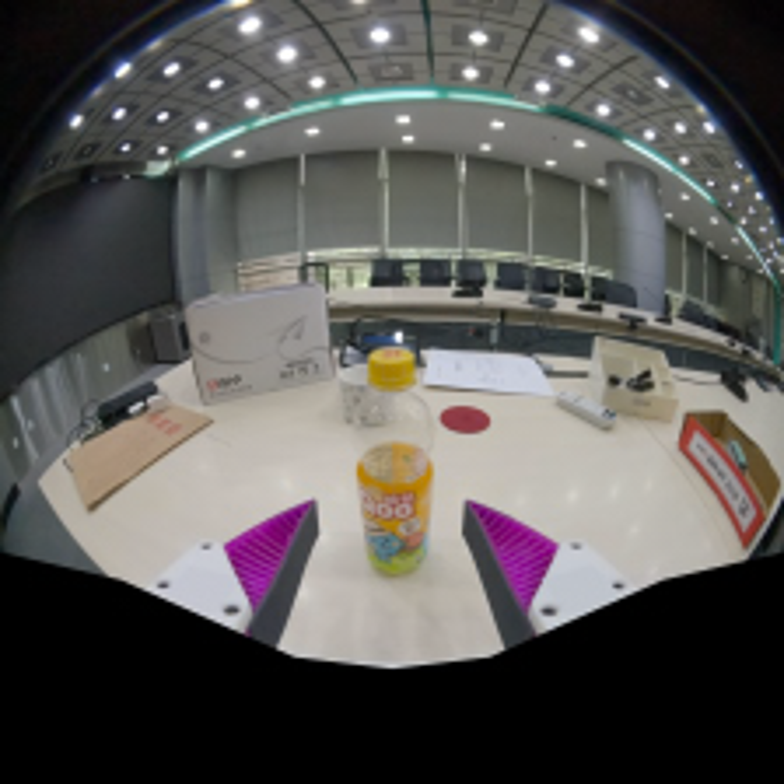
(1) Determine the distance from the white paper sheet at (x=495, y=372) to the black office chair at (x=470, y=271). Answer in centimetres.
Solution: 458.4 centimetres
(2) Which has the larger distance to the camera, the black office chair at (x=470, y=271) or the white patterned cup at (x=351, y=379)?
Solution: the black office chair
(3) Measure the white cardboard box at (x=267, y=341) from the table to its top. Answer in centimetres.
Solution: 21.5 centimetres
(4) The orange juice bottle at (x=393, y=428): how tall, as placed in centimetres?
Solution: 21.1 centimetres
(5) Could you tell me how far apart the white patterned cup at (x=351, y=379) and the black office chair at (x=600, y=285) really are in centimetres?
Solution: 656.9 centimetres
